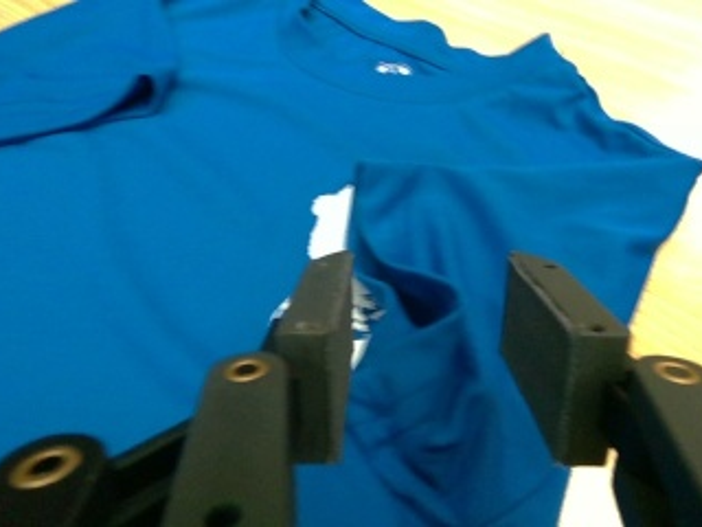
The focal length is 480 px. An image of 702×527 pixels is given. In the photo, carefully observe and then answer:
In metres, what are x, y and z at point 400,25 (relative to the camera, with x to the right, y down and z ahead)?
(0.024, -0.117, 0.231)

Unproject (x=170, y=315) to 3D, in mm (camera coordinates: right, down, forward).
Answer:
(-57, 16, 157)

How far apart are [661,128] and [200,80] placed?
0.202 metres

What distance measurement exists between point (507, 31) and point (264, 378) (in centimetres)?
22.8

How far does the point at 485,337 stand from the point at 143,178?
0.468ft

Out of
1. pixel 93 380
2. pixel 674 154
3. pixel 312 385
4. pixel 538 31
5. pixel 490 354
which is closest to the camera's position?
pixel 312 385

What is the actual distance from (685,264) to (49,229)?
22.4 centimetres

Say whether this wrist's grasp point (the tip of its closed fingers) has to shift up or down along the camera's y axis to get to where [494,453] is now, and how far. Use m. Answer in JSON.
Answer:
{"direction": "down", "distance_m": 0.043}

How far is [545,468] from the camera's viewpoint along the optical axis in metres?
0.120

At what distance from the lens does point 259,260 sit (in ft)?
0.545

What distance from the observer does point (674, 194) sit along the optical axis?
15.7 cm

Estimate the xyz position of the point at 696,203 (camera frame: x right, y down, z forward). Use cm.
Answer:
(12.8, -2.2, 16.6)

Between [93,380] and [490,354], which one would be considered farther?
[93,380]

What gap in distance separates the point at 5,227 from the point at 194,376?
0.327 feet

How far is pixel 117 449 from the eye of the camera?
5.02 inches

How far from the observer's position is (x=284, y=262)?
0.541 feet

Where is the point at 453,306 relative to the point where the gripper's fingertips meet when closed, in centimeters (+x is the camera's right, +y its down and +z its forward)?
(1.1, 0.6, 2.2)

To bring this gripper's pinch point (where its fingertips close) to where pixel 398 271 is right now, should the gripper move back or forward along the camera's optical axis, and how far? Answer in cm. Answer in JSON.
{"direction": "forward", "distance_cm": 3.8}

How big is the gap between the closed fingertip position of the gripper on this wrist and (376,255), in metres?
0.049

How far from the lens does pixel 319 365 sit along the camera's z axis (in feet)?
0.240

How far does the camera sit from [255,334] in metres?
0.151

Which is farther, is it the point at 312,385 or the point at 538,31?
the point at 538,31

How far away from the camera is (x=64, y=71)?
0.231 metres

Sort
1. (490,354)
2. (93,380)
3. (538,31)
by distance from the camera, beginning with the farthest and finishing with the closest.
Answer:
(538,31)
(93,380)
(490,354)

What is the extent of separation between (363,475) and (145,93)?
0.606 feet

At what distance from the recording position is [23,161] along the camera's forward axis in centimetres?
20.2

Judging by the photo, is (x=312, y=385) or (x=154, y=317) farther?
(x=154, y=317)
